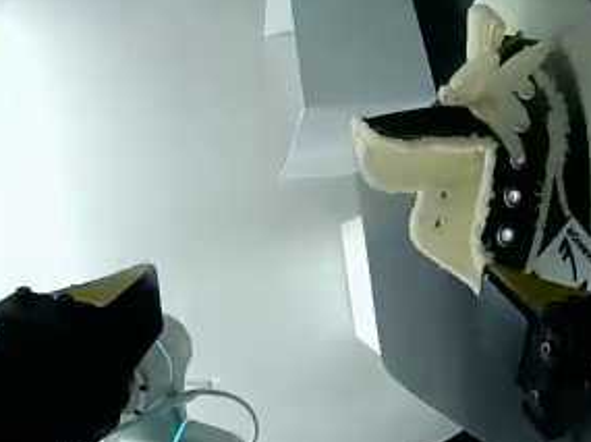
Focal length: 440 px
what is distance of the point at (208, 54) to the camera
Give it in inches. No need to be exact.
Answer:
66
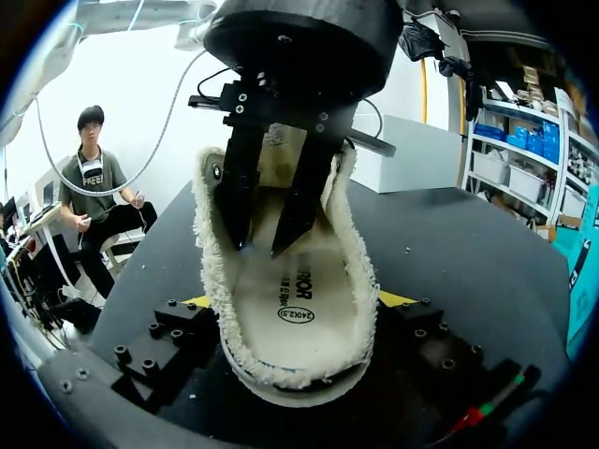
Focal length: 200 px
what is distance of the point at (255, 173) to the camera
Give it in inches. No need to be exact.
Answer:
5
